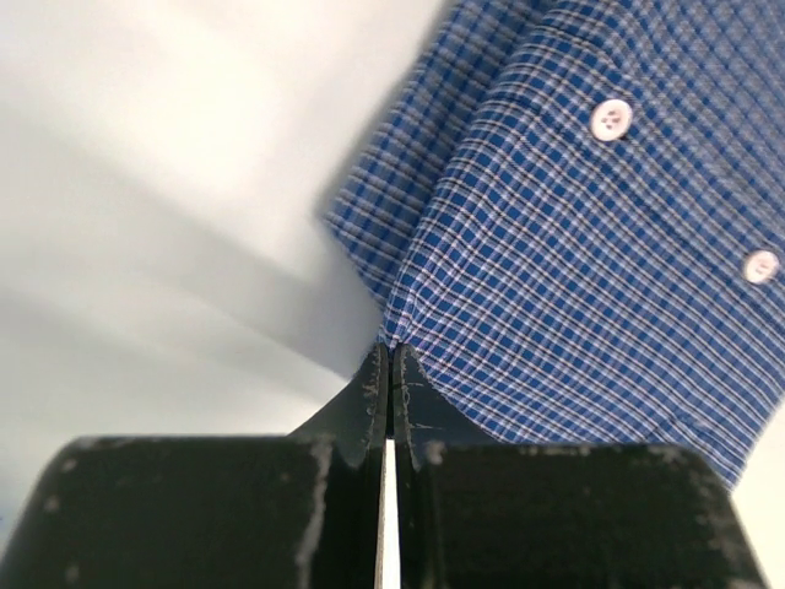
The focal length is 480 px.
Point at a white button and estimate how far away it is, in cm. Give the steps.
Pixel: (611, 117)
Endpoints: (611, 100), (611, 140)
Span in the image = 140 - 100 = 40 px
Actual span ~ 1.4 cm
Depth = focal length * actual span / span in the image = 480 * 1.4 / 40 = 16.8 cm
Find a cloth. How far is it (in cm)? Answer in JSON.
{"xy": [557, 269], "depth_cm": 18.4}
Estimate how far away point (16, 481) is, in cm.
15.2
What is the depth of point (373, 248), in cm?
17.6
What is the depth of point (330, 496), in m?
0.038
